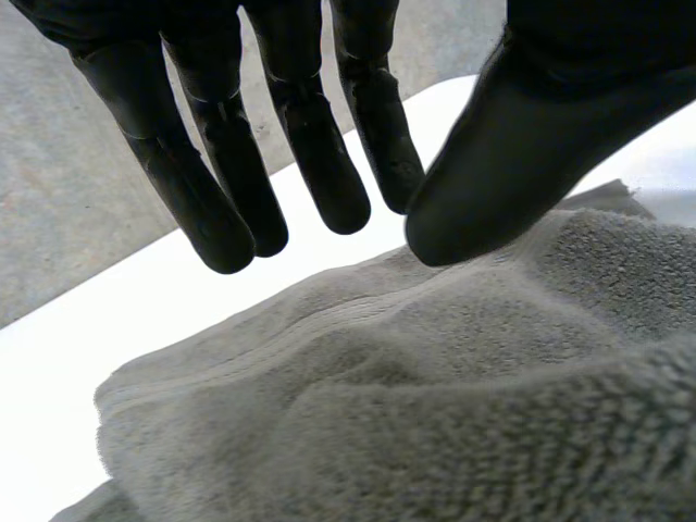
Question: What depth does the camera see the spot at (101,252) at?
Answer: approximately 605 millimeters

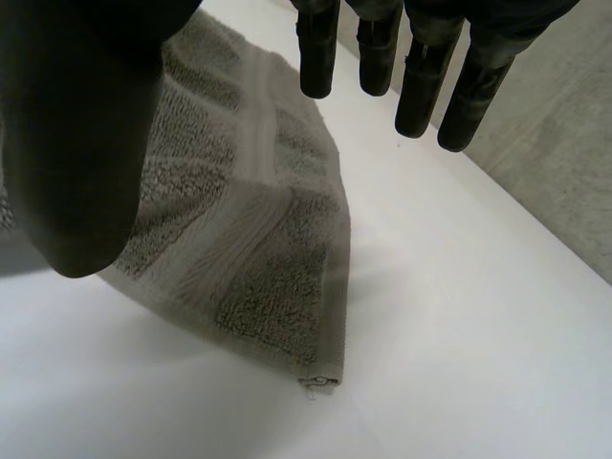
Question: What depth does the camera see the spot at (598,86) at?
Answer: approximately 526 millimeters

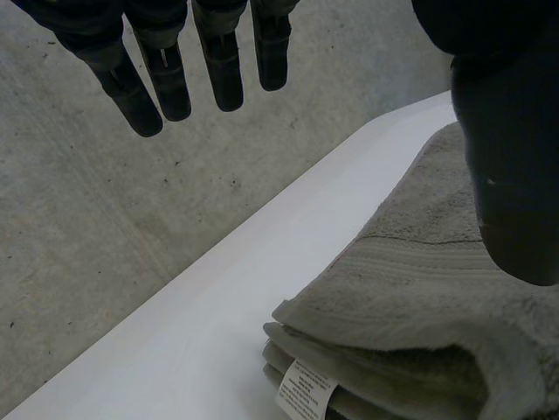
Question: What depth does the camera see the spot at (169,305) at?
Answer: approximately 515 millimeters

